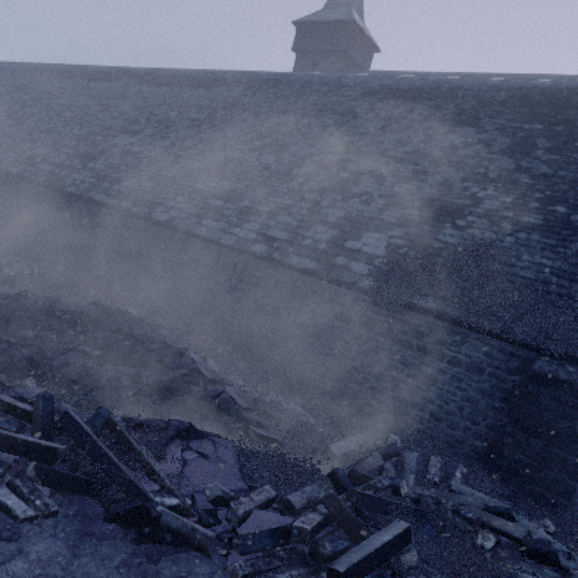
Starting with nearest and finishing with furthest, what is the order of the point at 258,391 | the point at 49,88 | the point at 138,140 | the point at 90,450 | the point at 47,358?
the point at 90,450, the point at 47,358, the point at 258,391, the point at 138,140, the point at 49,88

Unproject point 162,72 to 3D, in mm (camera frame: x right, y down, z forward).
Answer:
(-6194, -10331, 22600)

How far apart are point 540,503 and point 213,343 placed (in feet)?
24.3

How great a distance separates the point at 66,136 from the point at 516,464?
1999 cm

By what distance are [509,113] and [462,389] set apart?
328 inches

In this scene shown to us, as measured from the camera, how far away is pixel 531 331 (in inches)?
342

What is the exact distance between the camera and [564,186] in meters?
11.5

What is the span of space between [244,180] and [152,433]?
30.5 feet

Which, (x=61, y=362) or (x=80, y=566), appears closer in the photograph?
(x=80, y=566)

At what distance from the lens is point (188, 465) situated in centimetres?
650

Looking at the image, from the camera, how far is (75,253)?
16.1 metres

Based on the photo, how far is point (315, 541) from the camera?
18.1 ft

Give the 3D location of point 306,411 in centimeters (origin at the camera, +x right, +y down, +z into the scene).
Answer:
(31, 255, 978)

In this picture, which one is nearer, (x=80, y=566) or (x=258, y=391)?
(x=80, y=566)

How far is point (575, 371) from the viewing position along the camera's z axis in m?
8.44

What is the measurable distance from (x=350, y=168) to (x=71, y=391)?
9.61 metres

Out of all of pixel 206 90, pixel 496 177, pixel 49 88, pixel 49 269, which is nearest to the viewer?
pixel 496 177

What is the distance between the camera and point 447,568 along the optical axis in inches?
244

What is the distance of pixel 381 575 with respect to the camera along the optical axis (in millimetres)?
5673

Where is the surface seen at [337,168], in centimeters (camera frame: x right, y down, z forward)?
(125, -334, 1373)

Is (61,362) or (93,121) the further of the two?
(93,121)

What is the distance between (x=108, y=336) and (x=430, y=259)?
682cm

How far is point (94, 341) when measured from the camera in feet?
29.6
